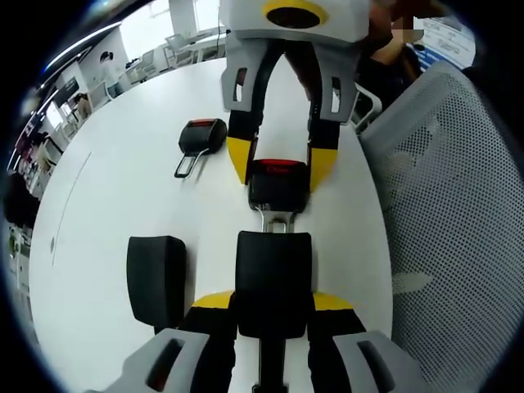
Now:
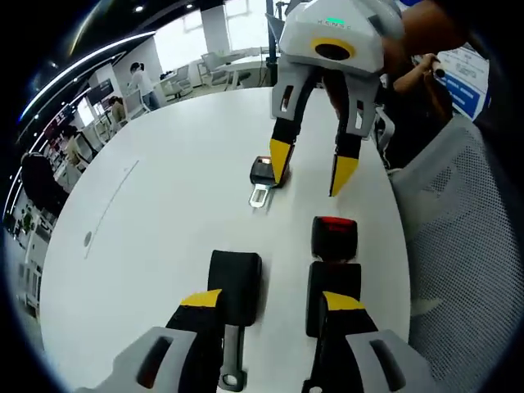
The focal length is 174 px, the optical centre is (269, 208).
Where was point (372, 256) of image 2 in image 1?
[334, 229]
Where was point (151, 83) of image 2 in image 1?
[117, 74]
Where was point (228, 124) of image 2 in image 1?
[173, 97]
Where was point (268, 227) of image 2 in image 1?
[197, 200]
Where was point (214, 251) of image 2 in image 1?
[131, 238]
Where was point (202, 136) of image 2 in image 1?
[147, 114]
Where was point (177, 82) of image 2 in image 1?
[142, 68]
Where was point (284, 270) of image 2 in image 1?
[214, 253]
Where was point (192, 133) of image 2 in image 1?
[139, 113]
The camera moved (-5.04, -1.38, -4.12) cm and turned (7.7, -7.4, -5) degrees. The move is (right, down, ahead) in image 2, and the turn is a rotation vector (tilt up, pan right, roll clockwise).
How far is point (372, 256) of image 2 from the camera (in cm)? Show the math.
In image 1: (334, 229)
Lens distortion: too large to triangulate
Estimated depth ≈ 18.2 cm
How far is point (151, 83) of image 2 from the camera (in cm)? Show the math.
In image 1: (117, 74)
Lens distortion: too large to triangulate
Estimated depth ≈ 228.4 cm
